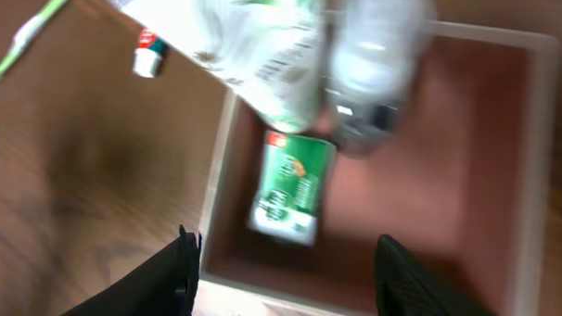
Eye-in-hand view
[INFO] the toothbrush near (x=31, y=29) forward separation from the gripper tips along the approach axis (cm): 29
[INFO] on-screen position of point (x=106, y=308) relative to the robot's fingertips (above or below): below
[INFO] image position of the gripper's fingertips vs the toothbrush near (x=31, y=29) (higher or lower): lower
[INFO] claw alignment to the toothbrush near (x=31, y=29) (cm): left: 29, up: 5
